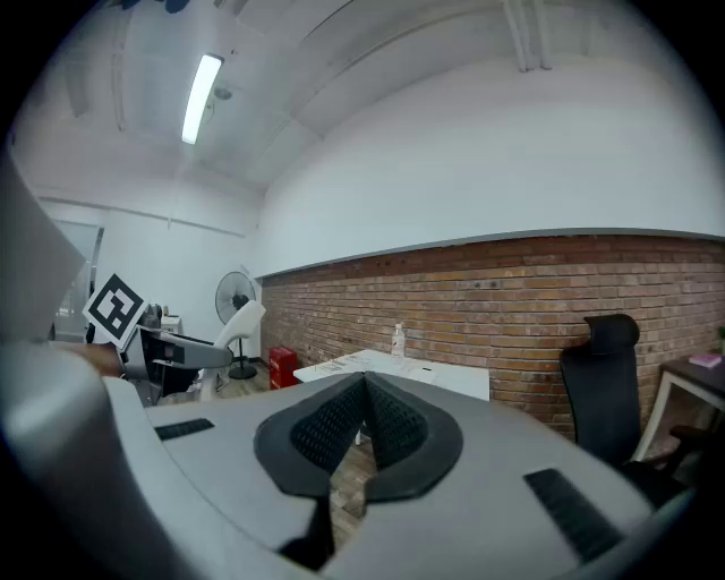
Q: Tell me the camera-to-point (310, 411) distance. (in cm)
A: 6.3
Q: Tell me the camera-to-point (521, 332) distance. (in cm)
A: 67.1
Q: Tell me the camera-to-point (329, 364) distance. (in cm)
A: 81.8
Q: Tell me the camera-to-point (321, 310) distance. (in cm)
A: 161.4
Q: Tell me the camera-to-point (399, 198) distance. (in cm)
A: 100.6
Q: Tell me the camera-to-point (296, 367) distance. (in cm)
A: 169.3
